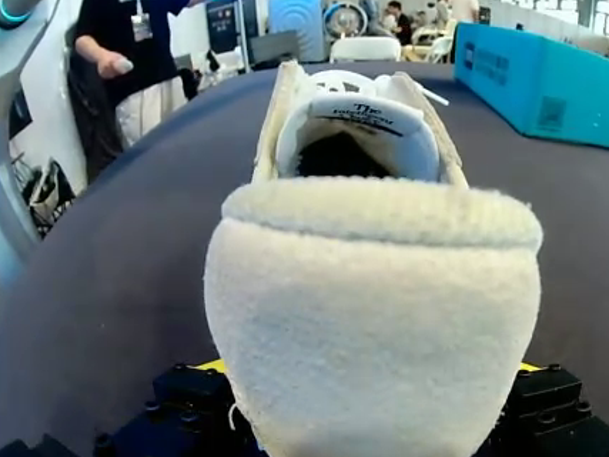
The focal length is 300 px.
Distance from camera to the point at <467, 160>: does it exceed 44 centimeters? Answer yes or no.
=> No.
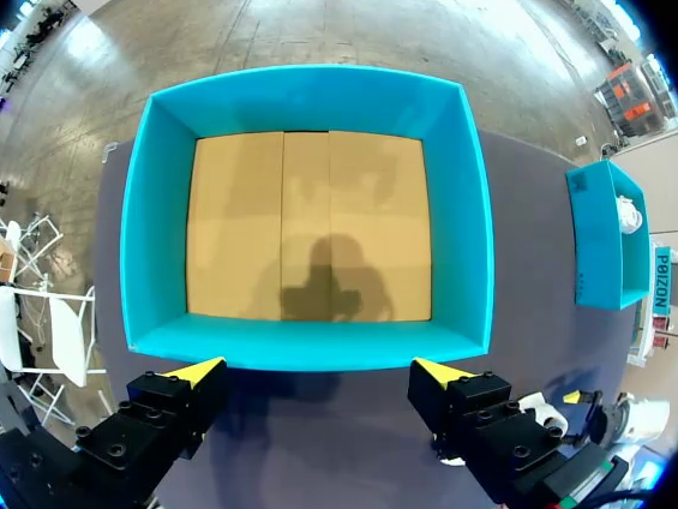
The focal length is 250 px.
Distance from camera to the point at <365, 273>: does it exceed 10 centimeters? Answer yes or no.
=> Yes.
